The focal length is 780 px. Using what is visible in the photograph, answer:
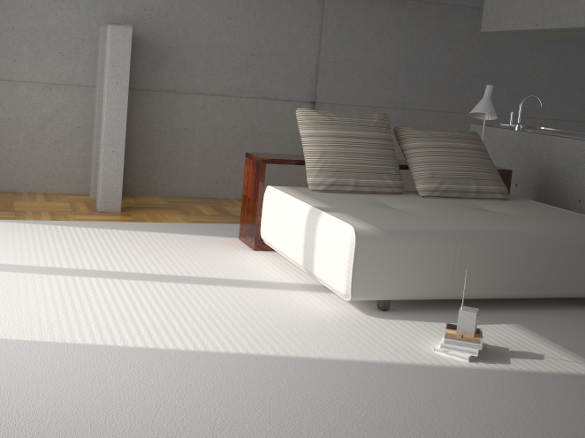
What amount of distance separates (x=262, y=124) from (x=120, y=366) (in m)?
5.15

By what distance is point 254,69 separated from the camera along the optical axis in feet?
26.9

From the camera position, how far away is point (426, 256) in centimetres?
468

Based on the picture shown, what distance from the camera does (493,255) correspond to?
15.9ft

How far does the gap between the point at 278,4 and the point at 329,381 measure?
18.0 feet

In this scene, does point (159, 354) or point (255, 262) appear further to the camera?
point (255, 262)

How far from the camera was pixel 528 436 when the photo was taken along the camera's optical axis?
3226 millimetres

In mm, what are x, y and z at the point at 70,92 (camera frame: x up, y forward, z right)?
(1253, 7571, -2201)

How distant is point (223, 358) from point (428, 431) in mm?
1038

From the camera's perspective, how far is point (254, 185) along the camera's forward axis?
238 inches

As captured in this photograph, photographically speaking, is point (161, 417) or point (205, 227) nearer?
point (161, 417)

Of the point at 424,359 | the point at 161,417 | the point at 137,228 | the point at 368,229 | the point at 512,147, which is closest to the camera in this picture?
the point at 161,417

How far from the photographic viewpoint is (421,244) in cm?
465

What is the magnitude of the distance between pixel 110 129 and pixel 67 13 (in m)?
1.45

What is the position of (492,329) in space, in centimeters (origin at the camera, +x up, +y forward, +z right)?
(-63, 460, 114)

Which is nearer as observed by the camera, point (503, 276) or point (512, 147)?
point (503, 276)

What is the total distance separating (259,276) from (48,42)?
3691 mm

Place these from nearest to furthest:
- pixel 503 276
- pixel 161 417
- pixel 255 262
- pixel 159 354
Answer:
1. pixel 161 417
2. pixel 159 354
3. pixel 503 276
4. pixel 255 262

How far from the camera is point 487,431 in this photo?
127 inches

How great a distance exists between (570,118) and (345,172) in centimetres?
507

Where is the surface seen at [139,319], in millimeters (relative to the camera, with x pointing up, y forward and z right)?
(-531, 4161, -816)

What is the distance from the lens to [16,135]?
24.5 ft

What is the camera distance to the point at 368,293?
4589 millimetres
